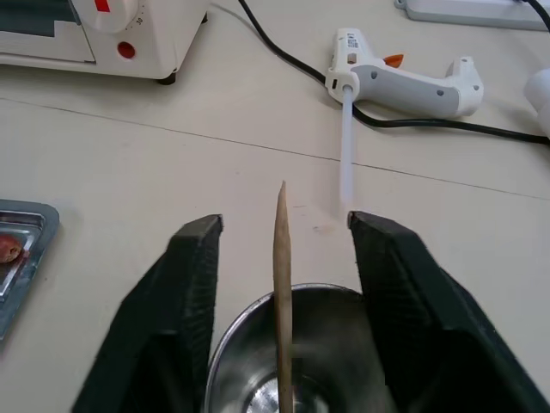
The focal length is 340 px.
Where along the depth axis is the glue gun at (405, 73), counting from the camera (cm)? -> 26.9 cm.
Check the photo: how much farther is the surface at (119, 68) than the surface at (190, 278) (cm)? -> 19.4 cm.
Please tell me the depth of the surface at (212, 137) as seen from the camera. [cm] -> 26.7 cm.
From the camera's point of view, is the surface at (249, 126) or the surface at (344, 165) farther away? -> The surface at (249, 126).
